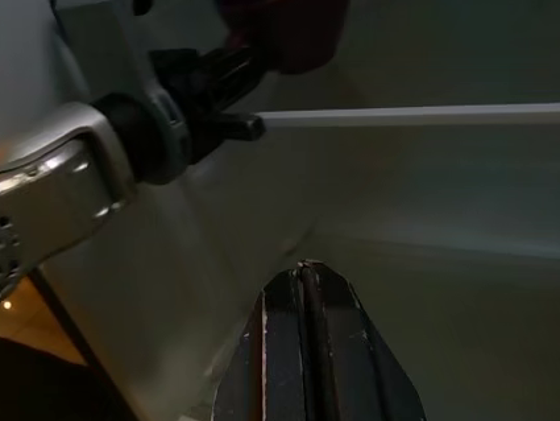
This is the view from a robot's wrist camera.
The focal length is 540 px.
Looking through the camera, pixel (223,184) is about 480 millimeters away.
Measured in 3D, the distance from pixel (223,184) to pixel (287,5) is 191 millimeters.
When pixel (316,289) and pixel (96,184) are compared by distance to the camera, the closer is pixel (316,289).
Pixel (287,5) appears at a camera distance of 331 millimeters.
